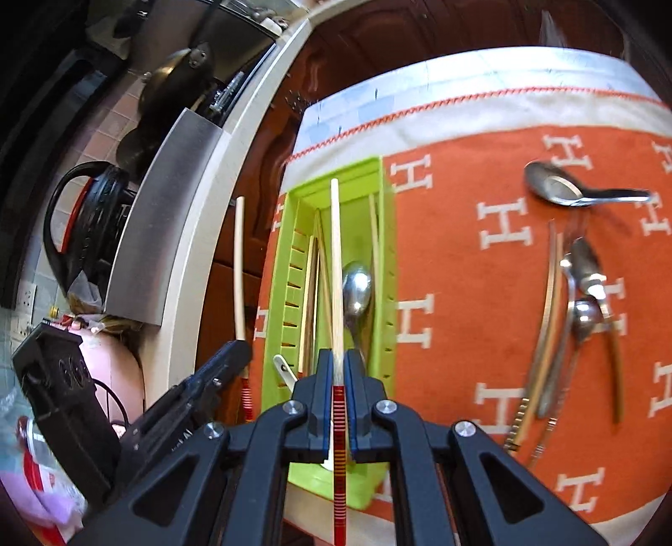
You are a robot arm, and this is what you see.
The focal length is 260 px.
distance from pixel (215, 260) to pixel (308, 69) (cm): 57
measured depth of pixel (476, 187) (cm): 20
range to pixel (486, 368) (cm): 16
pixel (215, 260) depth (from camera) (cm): 34
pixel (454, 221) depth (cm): 20
